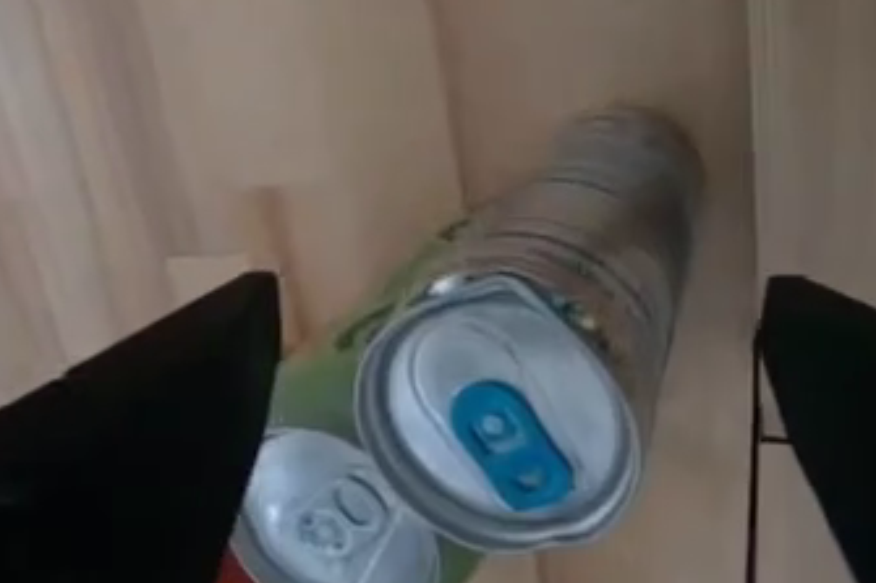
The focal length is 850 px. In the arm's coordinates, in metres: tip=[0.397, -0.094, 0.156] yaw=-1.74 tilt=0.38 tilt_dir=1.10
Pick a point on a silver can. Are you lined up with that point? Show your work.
Silver can: pixel (532, 375)
Spot straight below the gripper: (679, 116)
Error right in the picture ≈ -0.009 m
Error up in the picture ≈ -0.025 m
Picture right, in the arm's axes = (cos(yaw), sin(yaw)) = (cos(-1.74), sin(-1.74)) = (-0.168, -0.986)
Picture up, in the arm's axes = (-sin(yaw), cos(yaw)) = (0.986, -0.168)
Move = error right × picture right + error up × picture up = -0.009 × (-0.168, -0.986) + (-0.025) × (0.986, -0.168) = (-0.023, 0.013) m
Goal = tip + move = (0.397, -0.094) + (-0.023, 0.013) = (0.374, -0.081) m
Distance to move = √((-0.023)² + 0.013²) = 0.026 m
Lined up (within 0.02 m)? 0.026 ≥ 0.02, so no
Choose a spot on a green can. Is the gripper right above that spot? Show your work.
Green can: pixel (312, 500)
Spot straight below the gripper: (679, 116)
Error right in the picture ≈ -0.061 m
Error up in the picture ≈ -0.070 m
Picture right, in the arm's axes = (cos(yaw), sin(yaw)) = (cos(-1.74), sin(-1.74)) = (-0.168, -0.986)
Picture up, in the arm's axes = (-sin(yaw), cos(yaw)) = (0.986, -0.168)
Move = error right × picture right + error up × picture up = -0.061 × (-0.168, -0.986) + (-0.070) × (0.986, -0.168) = (-0.059, 0.072) m
Goal = tip + move = (0.397, -0.094) + (-0.059, 0.072) = (0.338, -0.022) m
Distance to move = √((-0.059)² + 0.072²) = 0.093 m
Lined up (within 0.02 m)? 0.093 ≥ 0.02, so no
